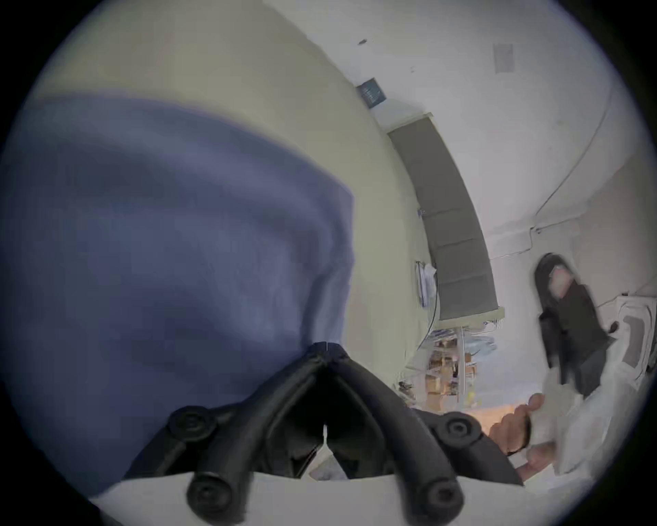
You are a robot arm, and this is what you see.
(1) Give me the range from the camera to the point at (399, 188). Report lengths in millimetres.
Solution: 606 mm
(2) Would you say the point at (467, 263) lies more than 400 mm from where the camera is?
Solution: Yes
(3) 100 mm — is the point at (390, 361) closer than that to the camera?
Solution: No
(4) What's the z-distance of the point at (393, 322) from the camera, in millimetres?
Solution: 343 mm
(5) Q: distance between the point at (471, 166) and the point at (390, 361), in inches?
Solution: 78.3 in
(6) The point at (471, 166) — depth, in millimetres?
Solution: 1379 mm
